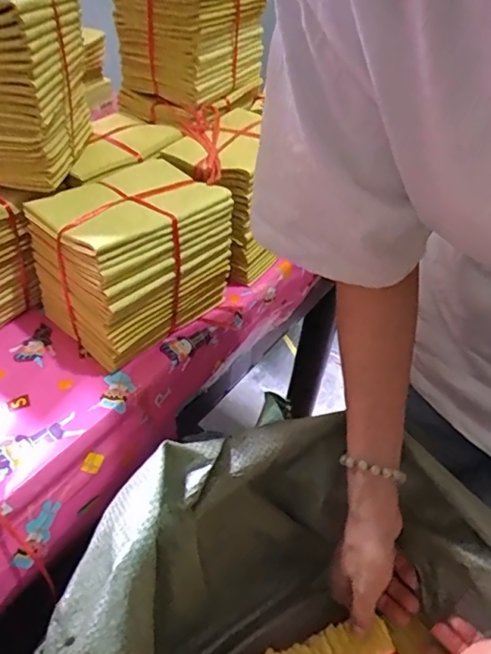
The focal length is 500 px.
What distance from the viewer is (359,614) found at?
454mm

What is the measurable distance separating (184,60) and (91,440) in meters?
0.433

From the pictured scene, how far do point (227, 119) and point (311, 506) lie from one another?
481 millimetres

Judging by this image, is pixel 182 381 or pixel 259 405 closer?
pixel 182 381

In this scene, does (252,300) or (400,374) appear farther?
(252,300)

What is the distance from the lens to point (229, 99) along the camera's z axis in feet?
2.074

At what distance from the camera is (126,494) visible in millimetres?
385

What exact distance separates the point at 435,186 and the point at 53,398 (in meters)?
0.361

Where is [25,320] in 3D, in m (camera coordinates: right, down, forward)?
(-0.243, -0.007, 0.536)

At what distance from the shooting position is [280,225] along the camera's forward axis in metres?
0.399

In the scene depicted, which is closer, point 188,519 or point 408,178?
point 408,178

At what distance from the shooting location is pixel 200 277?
50.7cm

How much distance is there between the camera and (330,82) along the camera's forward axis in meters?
0.292

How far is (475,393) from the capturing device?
0.561m

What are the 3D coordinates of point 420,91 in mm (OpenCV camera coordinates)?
(89, -121, 262)

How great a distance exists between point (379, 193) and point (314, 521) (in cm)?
35.8

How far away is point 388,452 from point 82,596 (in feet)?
0.896

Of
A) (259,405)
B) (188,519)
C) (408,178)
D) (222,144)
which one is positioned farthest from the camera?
(259,405)

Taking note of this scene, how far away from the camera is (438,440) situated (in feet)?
2.430

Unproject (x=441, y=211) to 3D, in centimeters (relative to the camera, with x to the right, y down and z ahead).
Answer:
(12.4, -7.3, 32.6)

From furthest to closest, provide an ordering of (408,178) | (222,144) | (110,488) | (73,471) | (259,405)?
1. (259,405)
2. (222,144)
3. (110,488)
4. (73,471)
5. (408,178)

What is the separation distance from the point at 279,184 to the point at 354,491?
0.269 meters

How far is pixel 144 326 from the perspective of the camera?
474mm
